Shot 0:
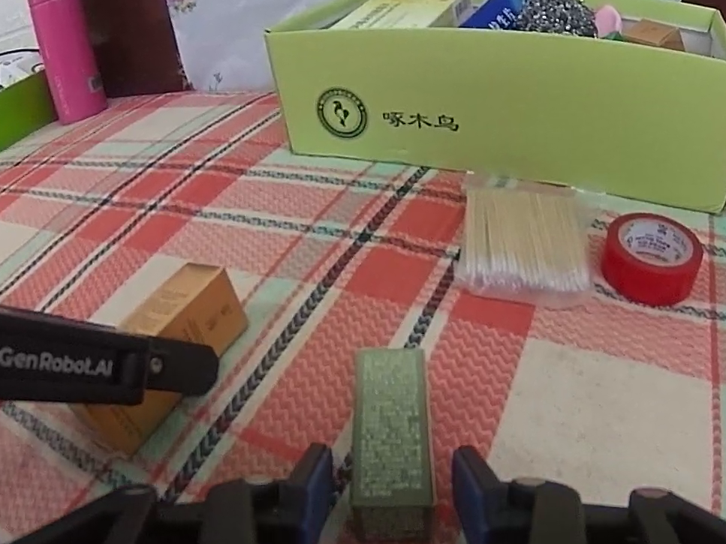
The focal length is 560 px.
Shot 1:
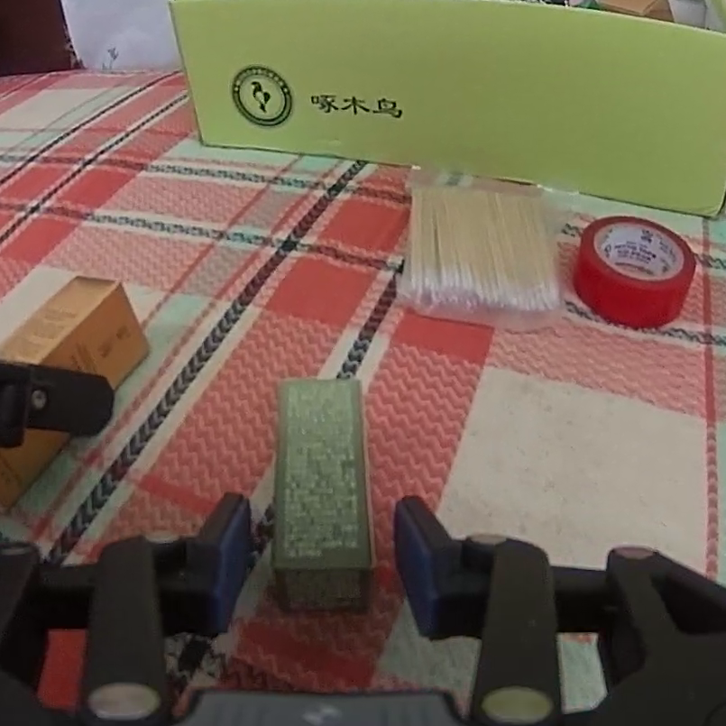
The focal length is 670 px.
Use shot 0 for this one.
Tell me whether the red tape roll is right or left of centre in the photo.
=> Right
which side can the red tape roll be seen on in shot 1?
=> Right
